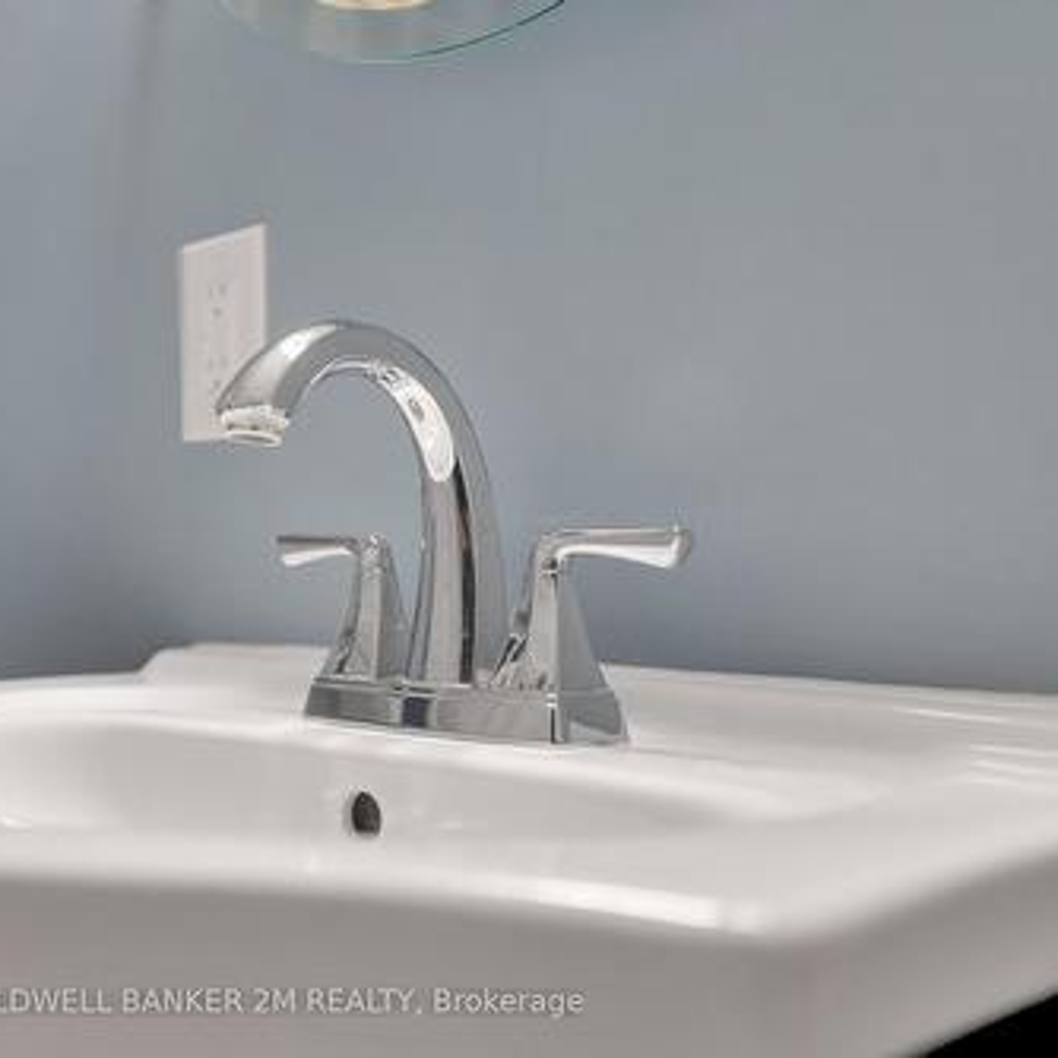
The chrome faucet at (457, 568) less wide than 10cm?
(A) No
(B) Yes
A
